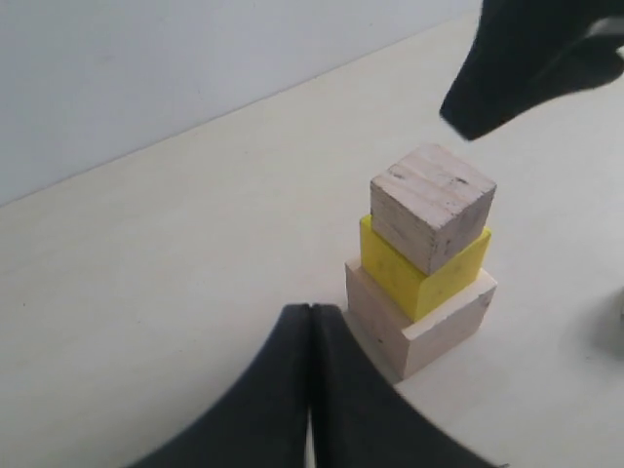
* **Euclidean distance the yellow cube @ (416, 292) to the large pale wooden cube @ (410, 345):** 5.3 centimeters
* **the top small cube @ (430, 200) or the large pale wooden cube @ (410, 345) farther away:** the large pale wooden cube
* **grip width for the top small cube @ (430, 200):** 6.8 centimeters
